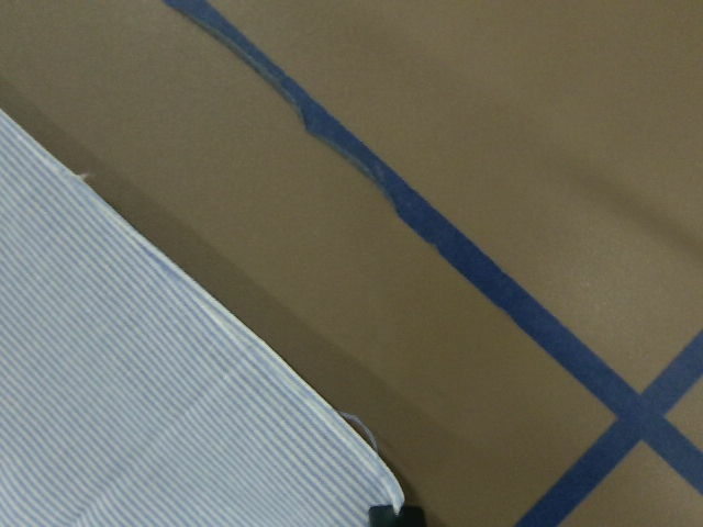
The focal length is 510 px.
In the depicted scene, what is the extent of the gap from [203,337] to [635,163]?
15.2 centimetres

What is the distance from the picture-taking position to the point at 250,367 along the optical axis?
0.168m

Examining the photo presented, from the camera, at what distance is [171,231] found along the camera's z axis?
0.173 m

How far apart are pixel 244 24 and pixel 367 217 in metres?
0.078

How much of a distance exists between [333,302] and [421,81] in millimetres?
78

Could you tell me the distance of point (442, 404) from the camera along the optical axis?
166 millimetres

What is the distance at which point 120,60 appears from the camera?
0.572ft

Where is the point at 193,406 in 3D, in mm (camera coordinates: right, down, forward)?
(-53, 48, 169)

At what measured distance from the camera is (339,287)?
0.169 m

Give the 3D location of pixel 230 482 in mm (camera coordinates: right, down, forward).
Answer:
(-40, 72, 166)

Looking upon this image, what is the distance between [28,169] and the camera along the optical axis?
6.93 inches

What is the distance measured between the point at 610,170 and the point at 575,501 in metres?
0.107

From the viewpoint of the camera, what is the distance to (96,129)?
0.175m

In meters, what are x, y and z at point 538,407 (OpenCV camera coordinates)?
(0.060, 0.047, 0.164)

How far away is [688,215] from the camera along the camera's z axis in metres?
0.161

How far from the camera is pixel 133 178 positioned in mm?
174

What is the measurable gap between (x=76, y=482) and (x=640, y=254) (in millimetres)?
201

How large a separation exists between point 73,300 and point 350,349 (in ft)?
0.317
